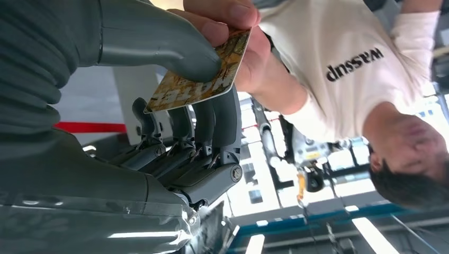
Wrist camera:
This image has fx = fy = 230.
What is the distance between the camera and the point at [387, 60], in inches? A rough figure will do. I'd say 23 inches.
does the point at [386, 75] sit further than 10 inches away from the lens Yes.
For the log: distance between the point at [365, 57] and the point at [387, 60], in inches? A rough figure will do. About 2 inches apart.
depth from camera for the point at [362, 48]
(in inches) A rough figure will do. The depth is 23 inches.
the point at [360, 28] further than 40 inches from cam No.
From this vantage point, how far off is the point at [352, 75], in inches? A rough figure will do. The depth is 24 inches.
Next, the distance between the point at [360, 28] and the point at [362, 48]. (in inches) A rough figure will do. The distance is about 2 inches.
Compute the depth of the point at [365, 57] in camera coordinates. (in inches) A rough figure will do. I'd say 23 inches.
